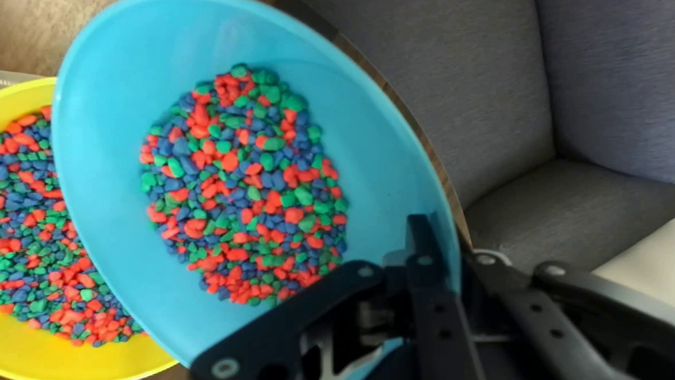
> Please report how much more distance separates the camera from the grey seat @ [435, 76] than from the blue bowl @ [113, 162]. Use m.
Around 0.831 m.
